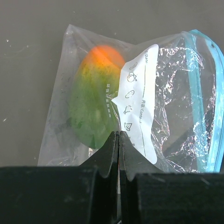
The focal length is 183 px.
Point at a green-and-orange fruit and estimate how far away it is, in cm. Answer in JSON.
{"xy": [94, 103], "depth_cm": 18.5}
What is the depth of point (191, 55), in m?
0.17
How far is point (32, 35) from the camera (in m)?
0.22
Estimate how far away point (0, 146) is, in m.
0.18
